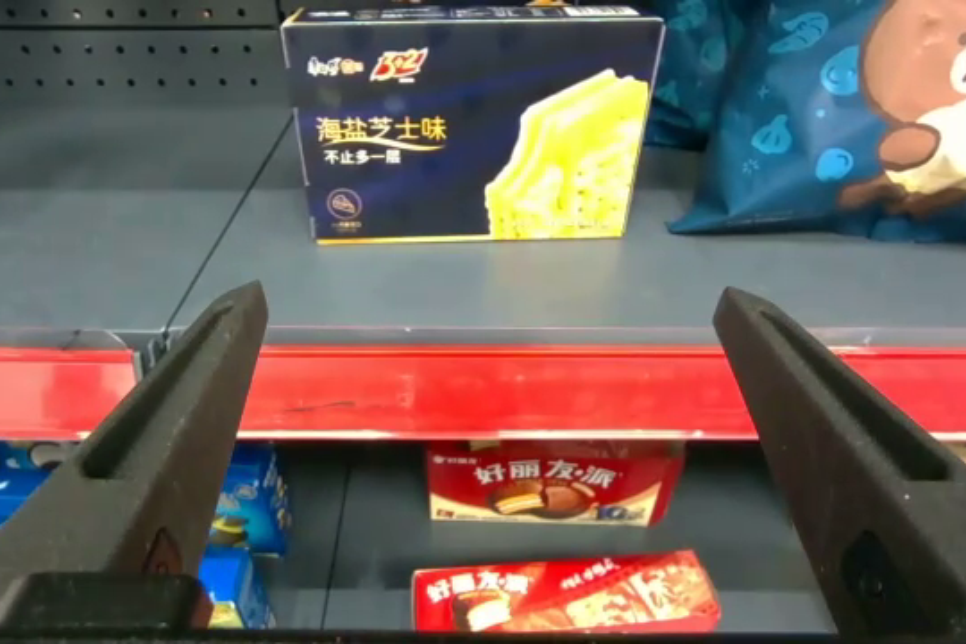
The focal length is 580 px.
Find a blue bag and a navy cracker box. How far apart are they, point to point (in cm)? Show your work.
Blue bag: at (872, 140), depth ≈ 26.1 cm
Navy cracker box: at (469, 108), depth ≈ 26.5 cm
Difference across the image ≈ 18.3 cm
Depth difference = 26.5 − 26.1 = 0.4 cm
Distance = √(difference across the image² + depth difference²) = √(18.3² + 0.4²) = 18.3 cm
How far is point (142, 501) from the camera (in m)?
0.07
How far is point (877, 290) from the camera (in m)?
0.27
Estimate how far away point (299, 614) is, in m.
0.55
